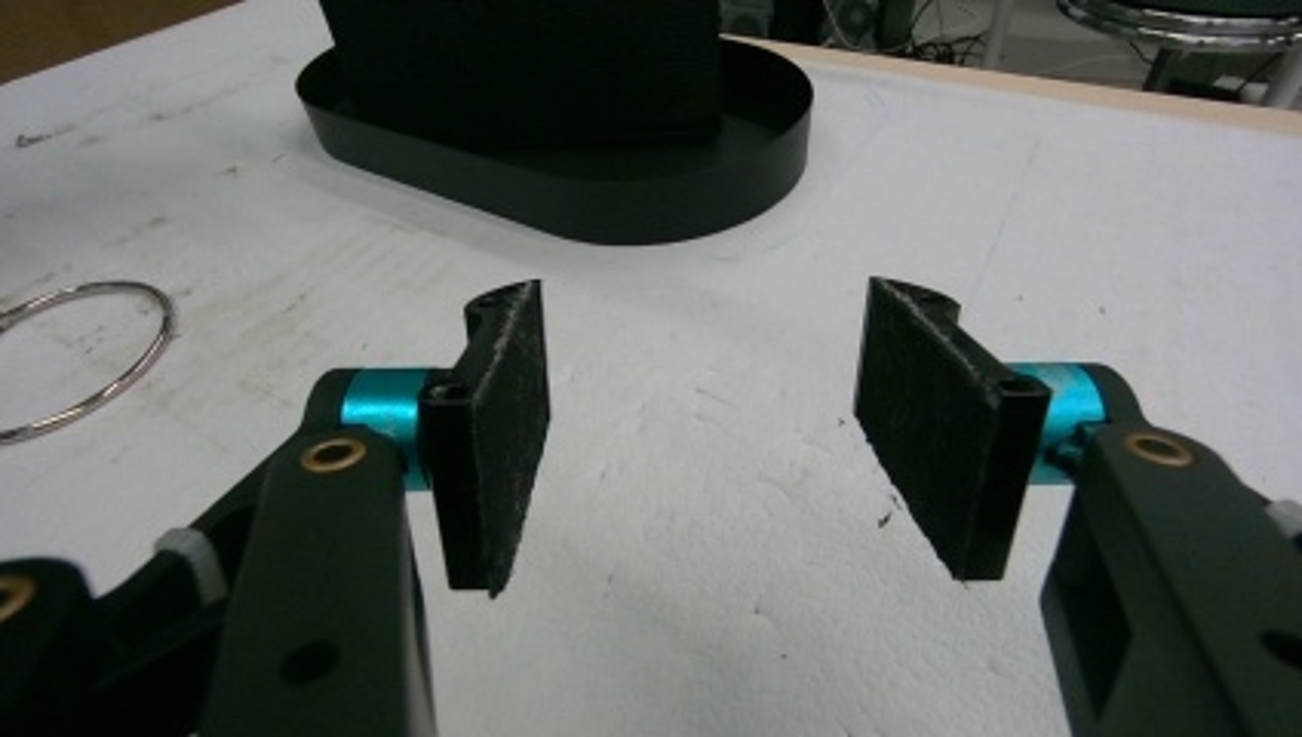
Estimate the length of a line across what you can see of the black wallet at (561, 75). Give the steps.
Physical size ~ 18.5 cm
Endpoints: (345, 75), (720, 75)
Size in pixels = 720 - 345 = 375 px
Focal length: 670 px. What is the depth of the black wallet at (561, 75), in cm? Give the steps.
Distance = focal length * physical size / size in pixels = 670 * 18.5 / 375 = 33.1 cm
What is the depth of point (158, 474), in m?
0.209
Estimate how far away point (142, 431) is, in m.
0.223
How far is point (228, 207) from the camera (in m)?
0.332
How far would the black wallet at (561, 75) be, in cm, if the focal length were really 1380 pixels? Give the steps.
Distance = focal length * physical size / size in pixels = 1380 * 18.5 / 375 = 68.1 cm
